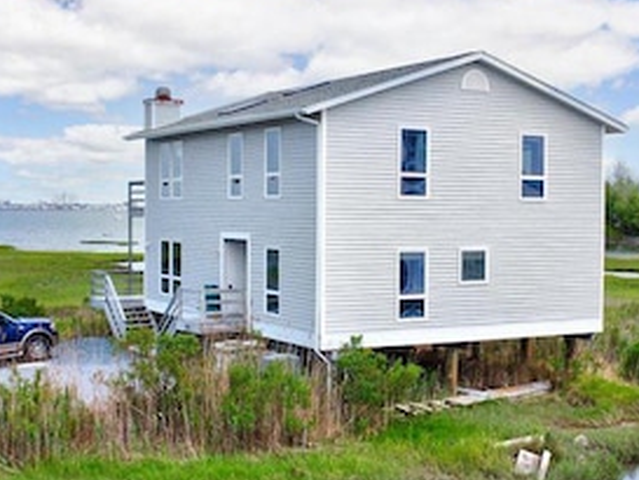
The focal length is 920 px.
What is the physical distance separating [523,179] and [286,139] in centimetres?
547

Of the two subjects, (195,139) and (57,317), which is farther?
(57,317)

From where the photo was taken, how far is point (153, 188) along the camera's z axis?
28368 millimetres

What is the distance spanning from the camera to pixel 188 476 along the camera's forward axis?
1343cm

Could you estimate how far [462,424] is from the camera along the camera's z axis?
17.4 m

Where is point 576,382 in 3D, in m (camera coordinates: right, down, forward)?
(6.06, 3.36, 21.38)

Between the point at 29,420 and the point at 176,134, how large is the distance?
41.2 feet

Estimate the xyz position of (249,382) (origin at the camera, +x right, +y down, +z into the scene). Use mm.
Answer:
(-1170, 2408, 15606)

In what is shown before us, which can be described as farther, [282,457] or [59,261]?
[59,261]

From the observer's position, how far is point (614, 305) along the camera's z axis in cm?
3225

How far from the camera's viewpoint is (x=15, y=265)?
54.0 metres

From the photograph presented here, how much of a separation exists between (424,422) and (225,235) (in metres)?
8.06

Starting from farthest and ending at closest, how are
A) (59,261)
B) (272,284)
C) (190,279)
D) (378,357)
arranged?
(59,261) > (190,279) > (272,284) > (378,357)

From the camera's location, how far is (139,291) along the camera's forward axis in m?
35.5

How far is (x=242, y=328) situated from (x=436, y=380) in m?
4.94

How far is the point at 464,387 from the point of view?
21193mm

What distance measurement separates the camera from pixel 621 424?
61.8 ft

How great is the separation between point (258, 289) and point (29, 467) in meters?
8.72

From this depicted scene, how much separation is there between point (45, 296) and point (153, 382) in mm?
23884

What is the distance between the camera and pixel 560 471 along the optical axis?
15153mm

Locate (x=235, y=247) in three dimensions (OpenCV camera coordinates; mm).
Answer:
(-2110, 184, 23487)

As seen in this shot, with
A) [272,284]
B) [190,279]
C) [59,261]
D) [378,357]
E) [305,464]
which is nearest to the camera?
[305,464]

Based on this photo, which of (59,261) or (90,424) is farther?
(59,261)
